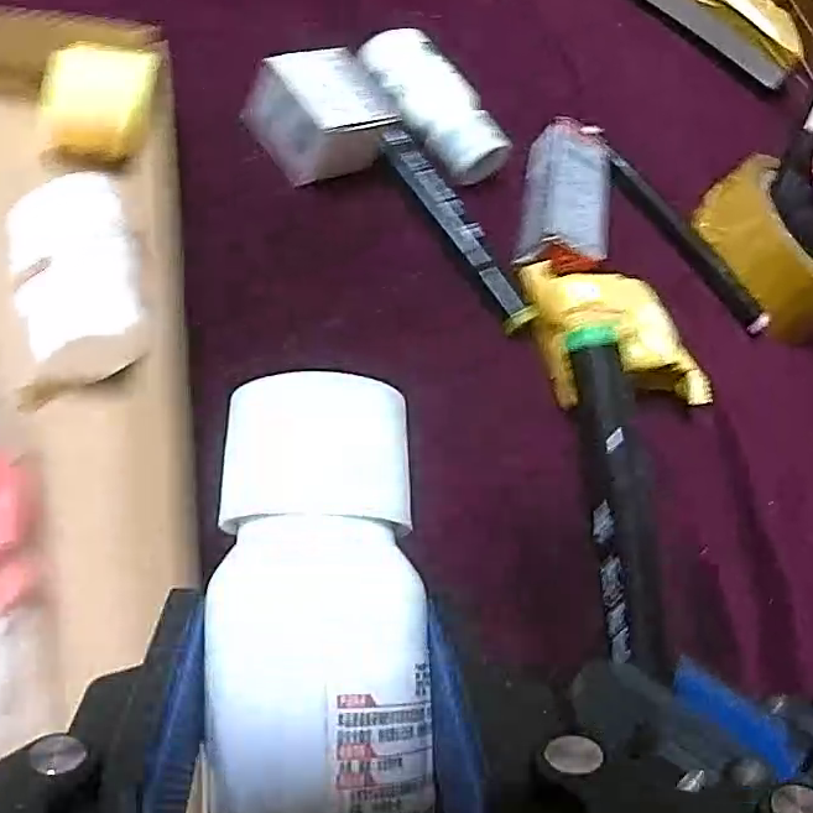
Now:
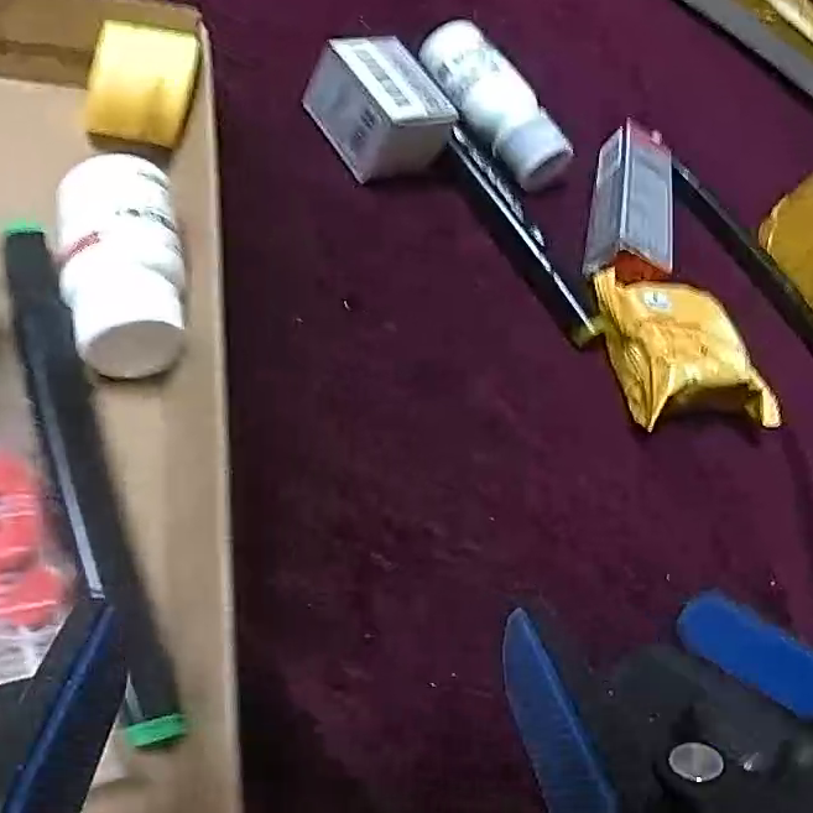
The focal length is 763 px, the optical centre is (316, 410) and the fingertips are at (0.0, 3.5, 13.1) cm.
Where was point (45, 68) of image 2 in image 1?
[7, 85]
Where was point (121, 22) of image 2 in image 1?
[78, 44]
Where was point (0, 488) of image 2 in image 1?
out of view
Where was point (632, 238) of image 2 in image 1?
[563, 230]
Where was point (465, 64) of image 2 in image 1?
[404, 70]
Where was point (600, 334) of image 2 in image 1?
[529, 323]
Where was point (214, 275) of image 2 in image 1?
[173, 280]
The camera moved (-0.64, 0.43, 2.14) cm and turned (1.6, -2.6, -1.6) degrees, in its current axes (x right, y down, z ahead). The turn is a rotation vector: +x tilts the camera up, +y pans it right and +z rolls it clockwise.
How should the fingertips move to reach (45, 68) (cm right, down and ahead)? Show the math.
Same point in image 1: (7, 85)
Lens distortion: large, but it has little effect on this depth
With the camera's turn undone = (7, 85) rotated by (-1.6, 2.6, 1.6) degrees = (58, 107)
Disparity in y = 107 - 68 = 39 px
Pixels from centre = 107 - 410 = -303 px
Depth = (focal length × move down - pixels from centre × move ahead) / disparity = (763 × 0.43 - (-303) × 2.14) / 39 = (328.09 - (-648.42)) / 39 = 976.51 / 39 = 25.0 cm
Right of the camera ≈ -10.1 cm
Down from the camera ≈ -12.7 cm
Offset = (right, down, depth) - fingertips = (-10.1, -12.7, 25.0) - (0.0, 3.5, 13.1) = (-10.1, -16.2, 11.9) cm
Would closing now pinch that exact spot? no
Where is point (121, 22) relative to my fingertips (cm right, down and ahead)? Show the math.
Same point in image 1: (78, 44)
Lens distortion: large, but it has little effect on this depth
With the camera's turn undone = (78, 44) rotated by (-1.6, 2.6, 1.6) degrees = (128, 68)
Disparity in y = 68 - 22 = 46 px
Pixels from centre = 68 - 410 = -342 px
Depth = (focal length × move down - pixels from centre × move ahead) / disparity = (763 × 0.43 - (-342) × 2.14) / 46 = (328.09 - (-731.88)) / 46 = 1059.97 / 46 = 23.0 cm
Right of the camera ≈ -6.6 cm
Down from the camera ≈ -13.2 cm
Offset = (right, down, depth) - fingertips = (-6.6, -13.2, 23.0) - (0.0, 3.5, 13.1) = (-6.6, -16.7, 9.9) cm
Would closing now pinch that exact spot? no
